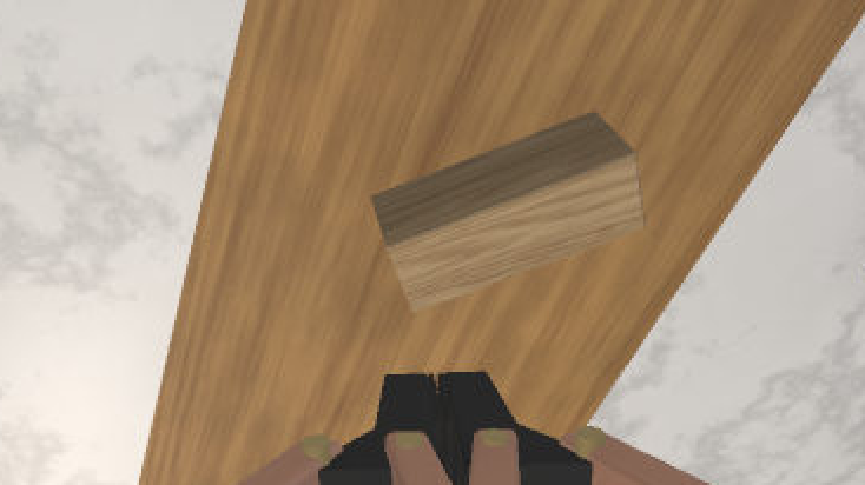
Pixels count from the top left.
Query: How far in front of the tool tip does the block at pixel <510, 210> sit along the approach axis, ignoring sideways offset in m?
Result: 0.135 metres
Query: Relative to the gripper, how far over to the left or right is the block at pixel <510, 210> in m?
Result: right 0.039 metres
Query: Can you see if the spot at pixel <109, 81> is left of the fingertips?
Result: yes
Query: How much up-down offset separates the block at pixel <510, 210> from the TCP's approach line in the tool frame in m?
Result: up 0.017 metres
